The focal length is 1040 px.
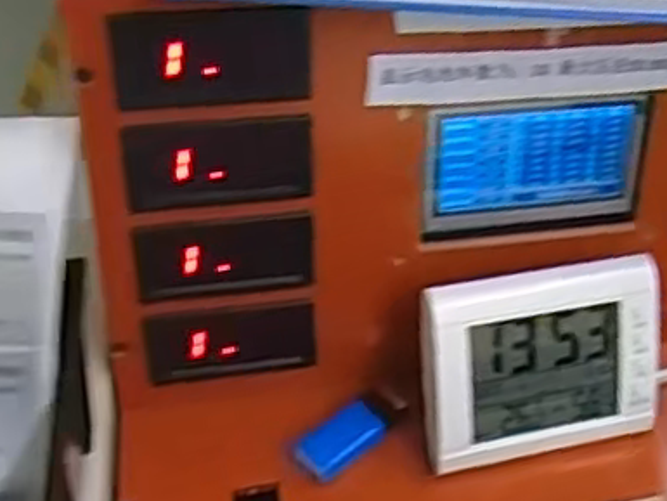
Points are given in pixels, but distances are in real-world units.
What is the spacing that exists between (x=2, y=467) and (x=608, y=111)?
295mm

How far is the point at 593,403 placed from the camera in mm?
501

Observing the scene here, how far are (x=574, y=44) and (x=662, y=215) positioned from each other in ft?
0.387

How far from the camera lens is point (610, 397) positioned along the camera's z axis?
0.500 m

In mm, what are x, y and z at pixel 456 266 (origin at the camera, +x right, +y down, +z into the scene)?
(60, 8, 511)

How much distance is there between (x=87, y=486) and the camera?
0.463 metres

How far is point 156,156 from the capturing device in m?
0.449

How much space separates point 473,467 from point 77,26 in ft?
0.887

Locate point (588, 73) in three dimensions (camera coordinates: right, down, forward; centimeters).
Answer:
(11.4, -7.9, 45.3)

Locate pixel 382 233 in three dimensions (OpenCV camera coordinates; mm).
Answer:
(23, -8, 490)

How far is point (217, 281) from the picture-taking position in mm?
494

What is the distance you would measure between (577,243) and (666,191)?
5.1 centimetres

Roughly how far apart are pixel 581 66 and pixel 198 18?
168mm

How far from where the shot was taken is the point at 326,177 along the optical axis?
0.467m

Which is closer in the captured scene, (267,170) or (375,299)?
(267,170)

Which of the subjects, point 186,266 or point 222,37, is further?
point 186,266

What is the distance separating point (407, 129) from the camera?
0.459 metres

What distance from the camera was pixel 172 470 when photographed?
50.3cm

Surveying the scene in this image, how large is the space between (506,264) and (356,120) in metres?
0.118

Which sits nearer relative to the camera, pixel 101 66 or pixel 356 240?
pixel 101 66

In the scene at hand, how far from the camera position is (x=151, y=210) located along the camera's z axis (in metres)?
0.464
